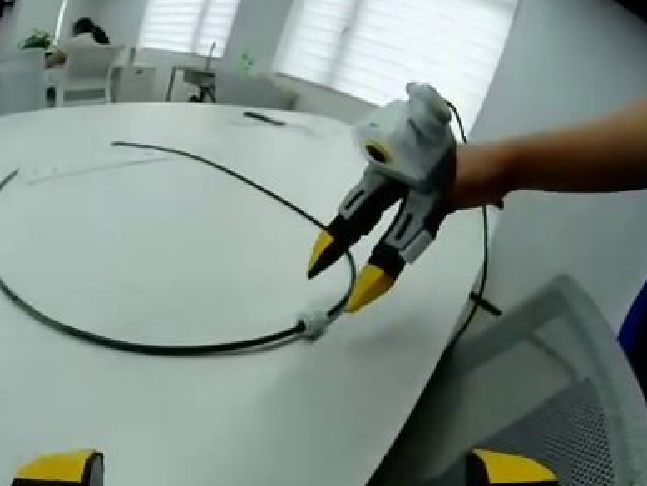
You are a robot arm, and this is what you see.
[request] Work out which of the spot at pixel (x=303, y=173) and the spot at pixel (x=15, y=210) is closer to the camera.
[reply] the spot at pixel (x=15, y=210)
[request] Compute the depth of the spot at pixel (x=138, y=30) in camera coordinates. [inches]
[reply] 149.4 inches
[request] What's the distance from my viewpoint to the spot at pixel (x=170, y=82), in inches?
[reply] 120.3 inches
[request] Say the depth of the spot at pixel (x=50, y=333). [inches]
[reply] 8.3 inches
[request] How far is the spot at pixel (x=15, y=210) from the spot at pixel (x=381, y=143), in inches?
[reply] 17.3 inches
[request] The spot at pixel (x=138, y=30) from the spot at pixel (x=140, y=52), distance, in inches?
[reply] 15.8 inches
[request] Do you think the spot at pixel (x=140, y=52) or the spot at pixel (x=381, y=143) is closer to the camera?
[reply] the spot at pixel (x=381, y=143)
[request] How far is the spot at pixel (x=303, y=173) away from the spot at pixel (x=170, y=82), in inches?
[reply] 120.5 inches
